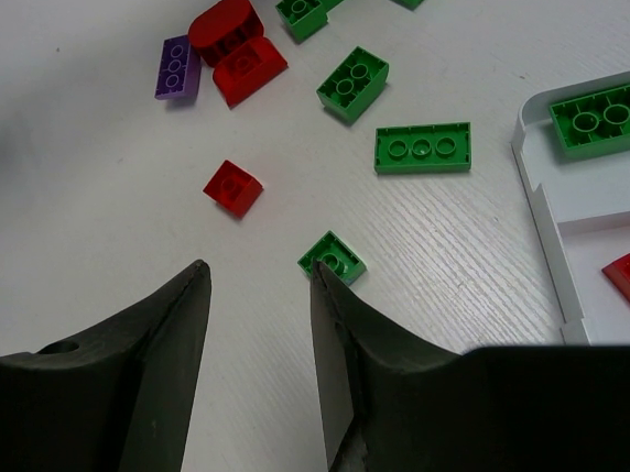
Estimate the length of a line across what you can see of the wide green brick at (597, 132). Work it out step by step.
True size ≈ 3.6 cm
Edges: (589, 95), (603, 154)
Size in pixels = √((603 - 589)² + (154 - 95)²) = 61 px
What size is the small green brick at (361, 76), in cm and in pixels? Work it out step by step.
True size ≈ 5.2 cm
Edges: (330, 110), (379, 58)
Size in pixels = √((379 - 330)² + (110 - 58)²) = 71 px
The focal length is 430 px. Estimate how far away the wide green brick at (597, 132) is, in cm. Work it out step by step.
Distance from the camera = focal length · true size / size in pixels = 430 · 3.6 / 61 = 25.4 cm
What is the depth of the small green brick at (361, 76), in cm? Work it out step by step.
Distance from the camera = focal length · true size / size in pixels = 430 · 5.2 / 71 = 31.5 cm
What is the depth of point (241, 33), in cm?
38.0
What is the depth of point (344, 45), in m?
0.36
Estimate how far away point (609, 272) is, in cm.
23.8
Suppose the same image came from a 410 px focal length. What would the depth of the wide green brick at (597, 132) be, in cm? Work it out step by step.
Distance from the camera = focal length · true size / size in pixels = 410 · 3.6 / 61 = 24.2 cm
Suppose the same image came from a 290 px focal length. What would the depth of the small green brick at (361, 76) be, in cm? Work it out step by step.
Distance from the camera = focal length · true size / size in pixels = 290 · 5.2 / 71 = 21.2 cm
